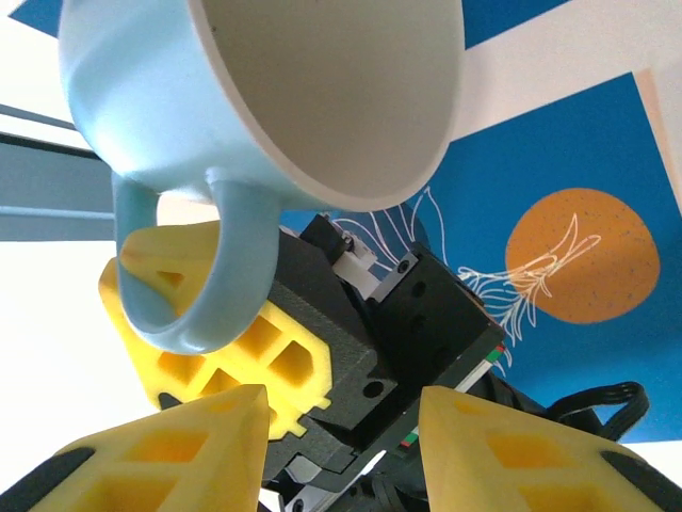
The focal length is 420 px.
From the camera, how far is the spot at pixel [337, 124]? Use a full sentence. Looking through the camera, the spot at pixel [337, 124] is about 5 in away.
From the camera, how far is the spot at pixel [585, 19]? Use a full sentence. Looking through the camera, the spot at pixel [585, 19] is about 19 in away.
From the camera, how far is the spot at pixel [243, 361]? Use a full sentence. Looking through the camera, the spot at pixel [243, 361] is about 4 in away.
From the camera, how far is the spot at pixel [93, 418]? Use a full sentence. Looking through the camera, the spot at pixel [93, 418] is about 60 in away.
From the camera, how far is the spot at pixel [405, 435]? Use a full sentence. Looking through the camera, the spot at pixel [405, 435] is about 5 in away.
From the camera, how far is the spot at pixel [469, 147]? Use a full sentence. Looking through the camera, the spot at pixel [469, 147] is about 22 in away.
